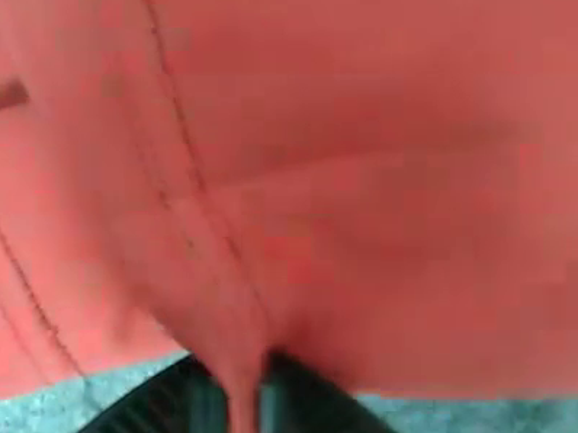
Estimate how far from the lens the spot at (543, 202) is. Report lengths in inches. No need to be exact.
That's 5in.

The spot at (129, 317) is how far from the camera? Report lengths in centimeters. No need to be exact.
13cm, roughly.

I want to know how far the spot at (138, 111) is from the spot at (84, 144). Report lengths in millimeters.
Around 12mm, point to point.

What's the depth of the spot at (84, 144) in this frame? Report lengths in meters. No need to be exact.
0.12m from the camera.

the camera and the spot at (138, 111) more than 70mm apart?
Yes

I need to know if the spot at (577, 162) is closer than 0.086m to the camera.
No

